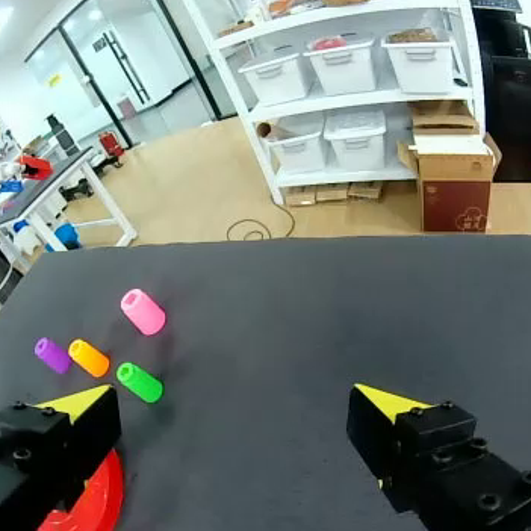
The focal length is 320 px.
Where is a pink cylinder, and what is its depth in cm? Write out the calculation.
Location: (149, 318)
Endpoints: (125, 294), (160, 328)
Size in the image = √((160 - 125)² + (328 - 294)²) = 49 px
Actual size ≈ 6.4 cm
Distance = focal length × actual size / size in the image = 320 × 6.4 / 49 = 41.8 cm
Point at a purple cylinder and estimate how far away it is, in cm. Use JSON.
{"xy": [47, 350], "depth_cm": 40.1}
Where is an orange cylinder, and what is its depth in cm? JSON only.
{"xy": [96, 363], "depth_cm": 38.3}
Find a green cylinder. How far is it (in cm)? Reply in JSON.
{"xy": [145, 386], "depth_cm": 32.4}
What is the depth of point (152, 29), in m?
3.010
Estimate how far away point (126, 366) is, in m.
0.322
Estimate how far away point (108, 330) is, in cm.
45.9
